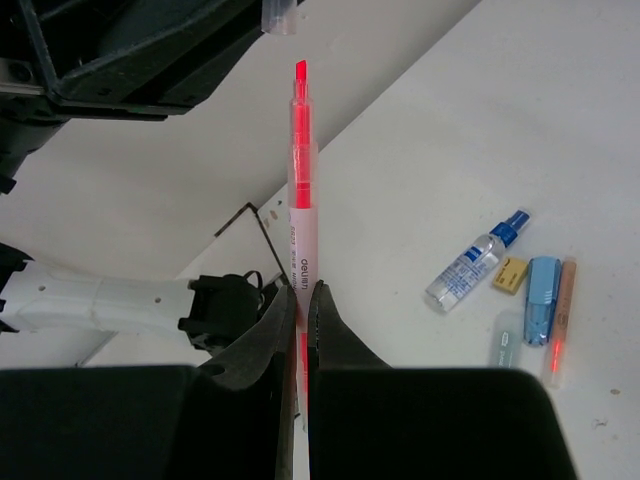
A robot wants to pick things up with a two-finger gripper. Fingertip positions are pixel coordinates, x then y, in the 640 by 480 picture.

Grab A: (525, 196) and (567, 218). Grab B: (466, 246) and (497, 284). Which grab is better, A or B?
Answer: B

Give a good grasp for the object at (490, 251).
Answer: [[438, 261], [493, 299]]

